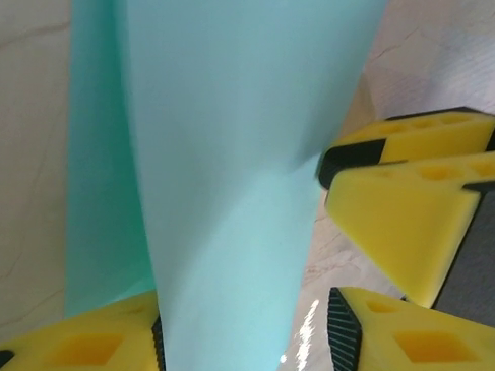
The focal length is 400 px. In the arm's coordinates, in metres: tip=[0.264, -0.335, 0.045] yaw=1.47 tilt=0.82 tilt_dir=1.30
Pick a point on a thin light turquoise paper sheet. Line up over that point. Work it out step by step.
Thin light turquoise paper sheet: at (251, 11)
Where the gripper would land: (190, 253)
Gap right in the picture ≈ 0.023 m
Gap up in the picture ≈ 0.059 m
Picture right, in the arm's axes = (cos(yaw), sin(yaw)) = (cos(1.47), sin(1.47)) = (0.101, 0.995)
Picture up, in the arm's axes = (-sin(yaw), cos(yaw)) = (-0.995, 0.101)
Move = gap right × picture right + gap up × picture up = 0.023 × (0.101, 0.995) + 0.059 × (-0.995, 0.101) = (-0.056, 0.029) m
Goal = tip + move = (0.264, -0.335) + (-0.056, 0.029) = (0.208, -0.306) m
Length of the move = √((-0.056)² + 0.029²) = 0.063 m
Already lined up (within 0.02 m)? 0.063 ≥ 0.02, so no
